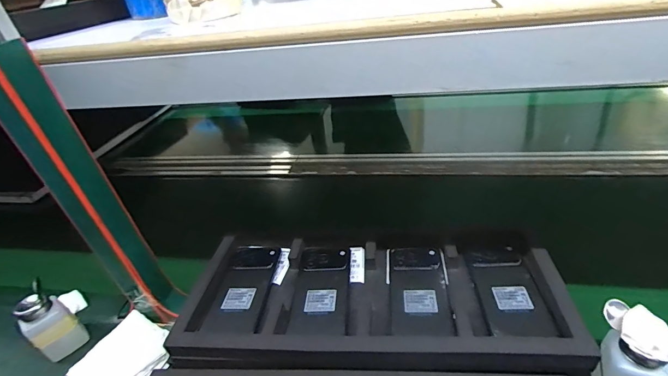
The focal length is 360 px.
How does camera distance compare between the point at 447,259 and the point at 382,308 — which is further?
the point at 447,259

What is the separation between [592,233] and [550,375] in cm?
49.0

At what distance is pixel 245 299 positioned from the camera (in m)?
0.494

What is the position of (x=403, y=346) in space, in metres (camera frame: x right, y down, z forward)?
(0.078, 0.179, 0.400)

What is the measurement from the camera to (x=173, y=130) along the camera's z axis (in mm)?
1433

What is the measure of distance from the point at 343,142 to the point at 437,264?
93.3cm

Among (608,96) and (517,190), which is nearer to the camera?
(517,190)

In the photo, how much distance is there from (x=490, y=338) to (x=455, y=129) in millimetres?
2120

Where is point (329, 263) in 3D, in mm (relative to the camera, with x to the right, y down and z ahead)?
(-6, 113, 533)

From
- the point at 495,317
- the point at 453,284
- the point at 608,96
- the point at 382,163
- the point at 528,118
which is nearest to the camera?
the point at 495,317

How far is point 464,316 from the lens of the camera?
427mm

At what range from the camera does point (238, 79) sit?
14.07 inches

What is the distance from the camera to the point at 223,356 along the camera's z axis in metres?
0.421

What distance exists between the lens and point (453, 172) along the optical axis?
0.846 meters

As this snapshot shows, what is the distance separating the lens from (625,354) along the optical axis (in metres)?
0.368

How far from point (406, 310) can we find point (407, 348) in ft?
0.184

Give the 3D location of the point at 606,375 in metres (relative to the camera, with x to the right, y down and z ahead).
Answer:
(0.302, 0.208, 0.385)

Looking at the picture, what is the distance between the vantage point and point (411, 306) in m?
0.448

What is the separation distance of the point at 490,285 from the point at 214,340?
0.355 meters

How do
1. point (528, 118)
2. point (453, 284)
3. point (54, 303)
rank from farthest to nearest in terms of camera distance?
1. point (528, 118)
2. point (54, 303)
3. point (453, 284)

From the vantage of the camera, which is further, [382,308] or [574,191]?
[574,191]

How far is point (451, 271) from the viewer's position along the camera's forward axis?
49.5cm

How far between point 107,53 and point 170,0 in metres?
0.116
